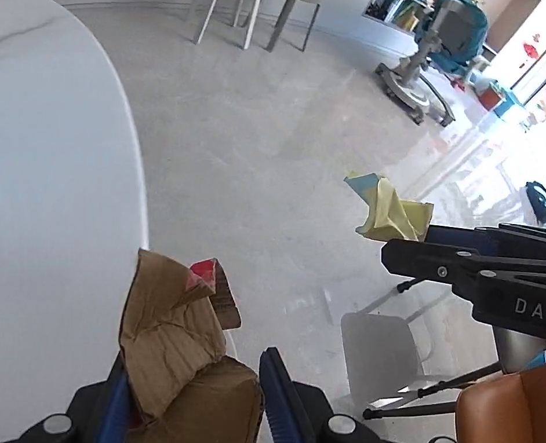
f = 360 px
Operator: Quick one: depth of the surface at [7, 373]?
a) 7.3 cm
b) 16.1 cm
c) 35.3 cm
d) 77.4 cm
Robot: b
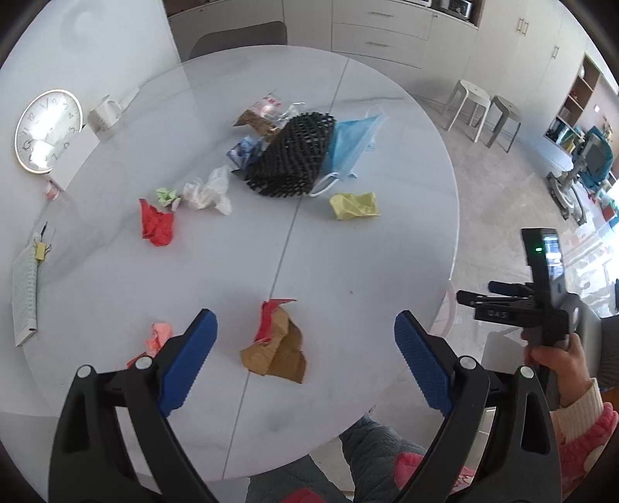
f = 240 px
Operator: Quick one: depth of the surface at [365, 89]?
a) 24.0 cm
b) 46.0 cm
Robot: b
